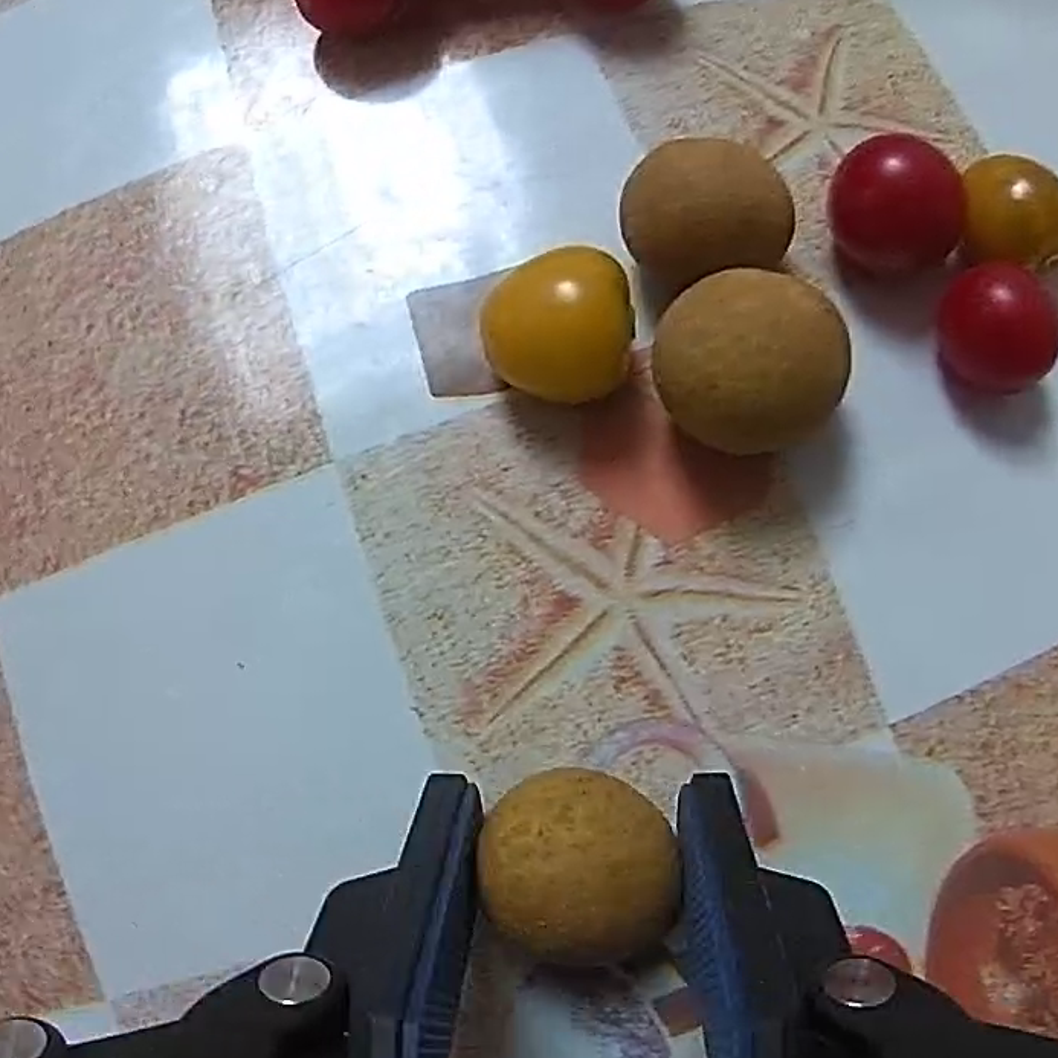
Does the width of the yellow tomato at [558, 319] exceed 1 centimetre? Return a boolean.
Answer:
true
Does the width of the tan round fruit at [753, 347] exceed 6 centimetres? Return a boolean.
Answer:
false
How far from the yellow tomato at [558, 319] is the tan round fruit at [753, 347]? Tell me briefly.
Answer:
~2.6 centimetres
